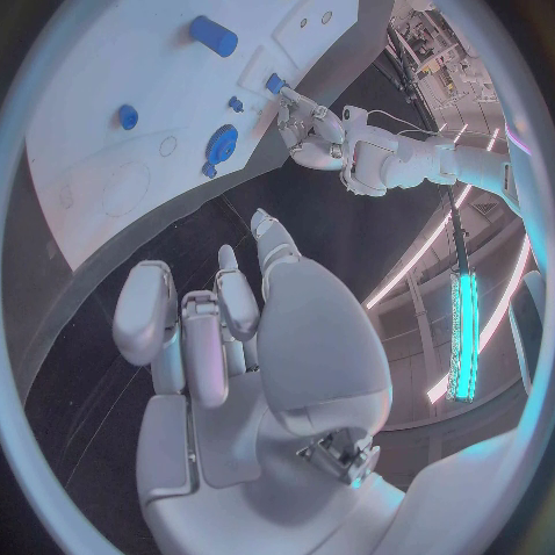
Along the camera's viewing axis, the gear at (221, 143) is 0.196 meters out.
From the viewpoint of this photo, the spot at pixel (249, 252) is 1.076 meters away.
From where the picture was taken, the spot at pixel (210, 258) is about 0.846 meters away.
